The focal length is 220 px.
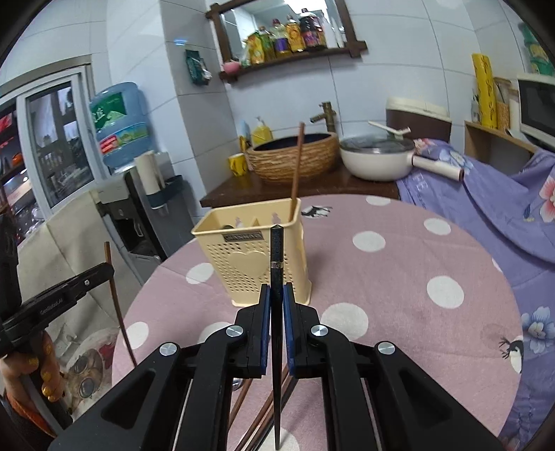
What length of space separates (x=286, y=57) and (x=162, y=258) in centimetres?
110.1

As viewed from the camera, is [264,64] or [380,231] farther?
[264,64]

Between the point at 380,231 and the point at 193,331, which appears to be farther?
the point at 380,231

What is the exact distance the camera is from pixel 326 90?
2.944 ft

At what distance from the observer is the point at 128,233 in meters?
0.924

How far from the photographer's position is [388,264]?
0.349m

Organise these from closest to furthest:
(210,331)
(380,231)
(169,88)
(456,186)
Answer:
(210,331) → (380,231) → (456,186) → (169,88)

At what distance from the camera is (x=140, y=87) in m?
0.737

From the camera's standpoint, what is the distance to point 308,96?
3.099 ft

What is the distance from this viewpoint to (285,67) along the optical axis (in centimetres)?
88.5

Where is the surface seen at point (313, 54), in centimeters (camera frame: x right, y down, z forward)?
(16.3, -79.1, 75.8)

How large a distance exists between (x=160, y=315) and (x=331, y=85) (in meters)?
1.122

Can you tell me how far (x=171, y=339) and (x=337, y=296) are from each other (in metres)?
0.288

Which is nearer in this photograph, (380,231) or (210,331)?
(210,331)

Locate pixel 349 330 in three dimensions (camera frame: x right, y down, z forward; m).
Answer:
(0.099, 0.144, 0.262)

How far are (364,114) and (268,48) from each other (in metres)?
0.575

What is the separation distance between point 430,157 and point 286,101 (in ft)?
2.505

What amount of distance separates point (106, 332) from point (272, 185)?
801mm

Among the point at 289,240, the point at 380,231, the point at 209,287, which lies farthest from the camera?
the point at 380,231

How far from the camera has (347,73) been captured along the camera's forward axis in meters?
0.814

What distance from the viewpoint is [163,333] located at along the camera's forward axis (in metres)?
0.314

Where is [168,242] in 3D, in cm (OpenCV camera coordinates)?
(-51.6, 7.4, 92.9)

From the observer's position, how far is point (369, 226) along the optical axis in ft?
1.518
